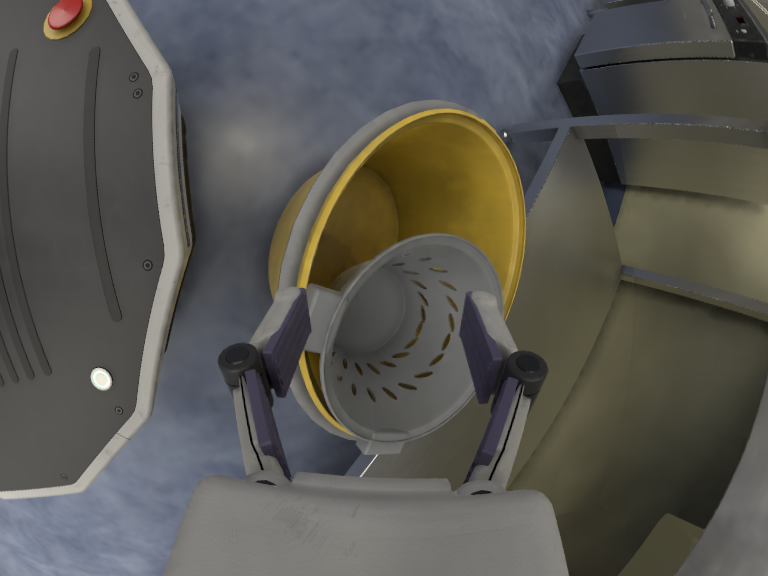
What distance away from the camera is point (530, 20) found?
26.07 inches

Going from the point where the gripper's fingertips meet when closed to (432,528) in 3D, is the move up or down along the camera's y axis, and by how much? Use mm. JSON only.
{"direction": "down", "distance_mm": 24}

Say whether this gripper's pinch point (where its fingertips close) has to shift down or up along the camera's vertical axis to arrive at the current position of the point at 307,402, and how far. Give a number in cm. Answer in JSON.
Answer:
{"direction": "down", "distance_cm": 9.8}

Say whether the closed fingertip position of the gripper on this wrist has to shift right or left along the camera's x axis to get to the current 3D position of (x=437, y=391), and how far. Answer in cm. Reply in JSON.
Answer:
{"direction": "right", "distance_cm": 6.5}

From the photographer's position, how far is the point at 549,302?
22.73 inches

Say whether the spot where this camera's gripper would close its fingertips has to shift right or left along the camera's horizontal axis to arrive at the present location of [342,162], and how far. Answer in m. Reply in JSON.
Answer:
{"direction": "left", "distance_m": 0.037}

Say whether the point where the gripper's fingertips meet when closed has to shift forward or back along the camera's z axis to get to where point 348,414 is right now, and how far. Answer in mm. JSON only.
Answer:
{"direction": "forward", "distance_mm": 143}

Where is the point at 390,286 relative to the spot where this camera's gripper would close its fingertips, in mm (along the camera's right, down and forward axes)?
(8, -17, 288)

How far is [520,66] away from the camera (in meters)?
0.67

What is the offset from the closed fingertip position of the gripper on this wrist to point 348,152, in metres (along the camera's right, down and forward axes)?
(-0.032, -0.135, 0.128)

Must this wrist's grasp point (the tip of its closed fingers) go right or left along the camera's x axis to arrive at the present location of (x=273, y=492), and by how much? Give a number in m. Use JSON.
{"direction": "left", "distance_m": 0.020}

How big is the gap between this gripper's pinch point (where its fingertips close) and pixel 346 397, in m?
0.20

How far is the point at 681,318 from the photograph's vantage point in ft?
2.08

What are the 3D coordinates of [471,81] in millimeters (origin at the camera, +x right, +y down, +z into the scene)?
(200, -471, 603)

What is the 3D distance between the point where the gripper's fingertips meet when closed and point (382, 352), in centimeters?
30.3

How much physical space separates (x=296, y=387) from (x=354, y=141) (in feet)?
0.77

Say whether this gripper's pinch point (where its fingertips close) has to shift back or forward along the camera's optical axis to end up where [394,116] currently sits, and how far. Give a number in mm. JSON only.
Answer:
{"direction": "forward", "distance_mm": 140}

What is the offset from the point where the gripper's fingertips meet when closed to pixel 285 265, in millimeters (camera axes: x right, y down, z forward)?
(-84, -34, 125)
